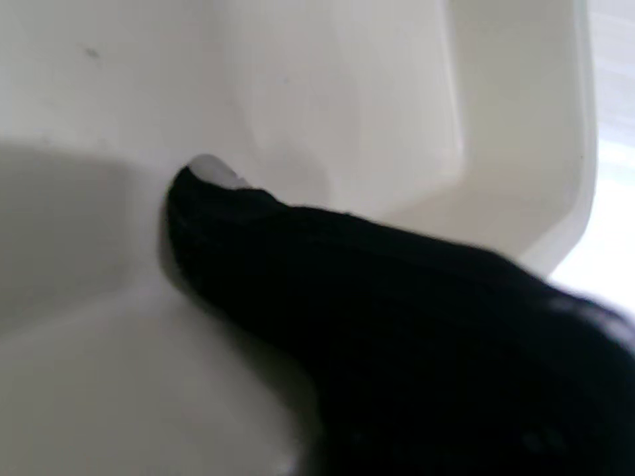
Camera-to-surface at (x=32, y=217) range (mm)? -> ~89 millimeters
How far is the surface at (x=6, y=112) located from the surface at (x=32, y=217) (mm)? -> ~27 millimeters
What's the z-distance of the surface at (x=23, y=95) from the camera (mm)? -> ~85 millimeters
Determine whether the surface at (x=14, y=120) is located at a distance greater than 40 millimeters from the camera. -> Yes
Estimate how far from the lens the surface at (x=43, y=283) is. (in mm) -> ~93 millimeters
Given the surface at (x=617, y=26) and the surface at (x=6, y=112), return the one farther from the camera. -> The surface at (x=617, y=26)
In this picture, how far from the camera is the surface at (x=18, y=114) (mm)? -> ~85 millimeters
